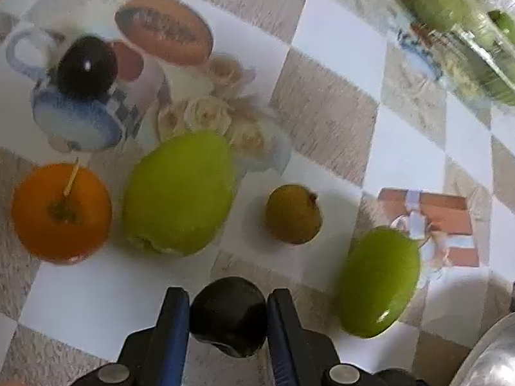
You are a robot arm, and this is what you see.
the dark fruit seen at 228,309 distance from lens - 5 inches
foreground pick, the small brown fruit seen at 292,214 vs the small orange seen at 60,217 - the small orange
